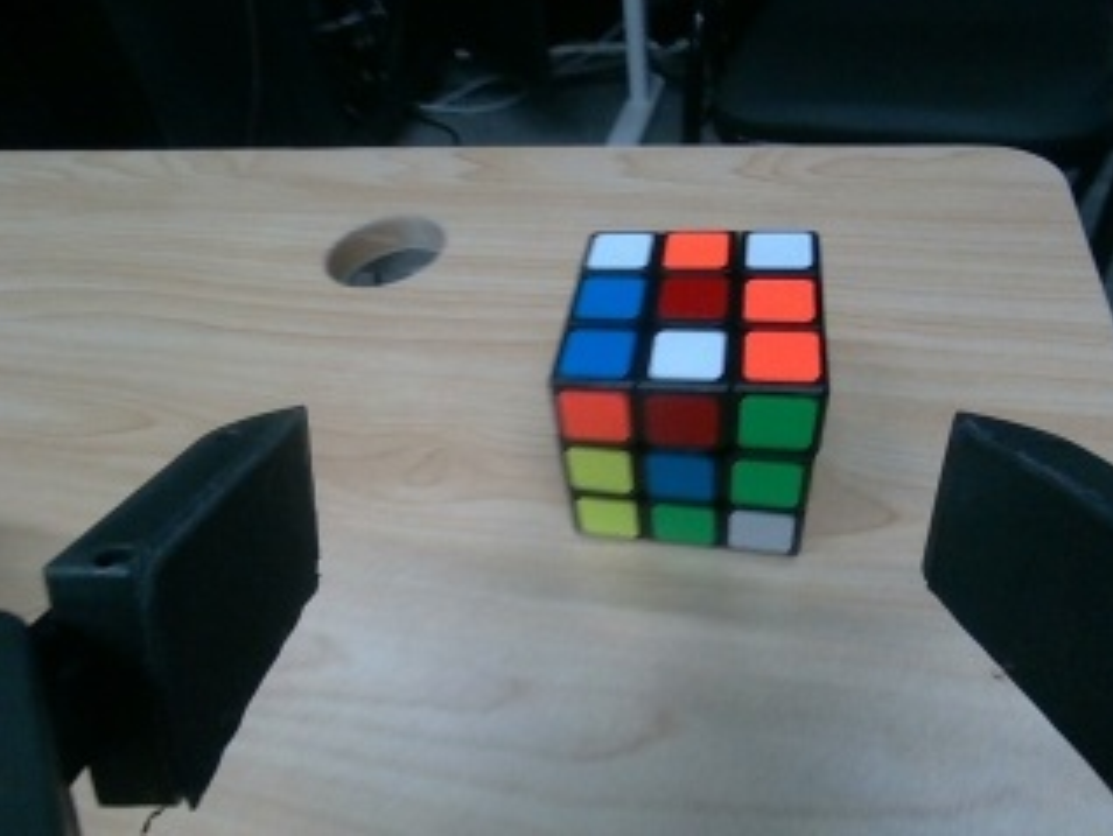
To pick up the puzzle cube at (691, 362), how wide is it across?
Around 5.3 centimeters, I'd say.
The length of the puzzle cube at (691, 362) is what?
Around 7.5 centimeters long.
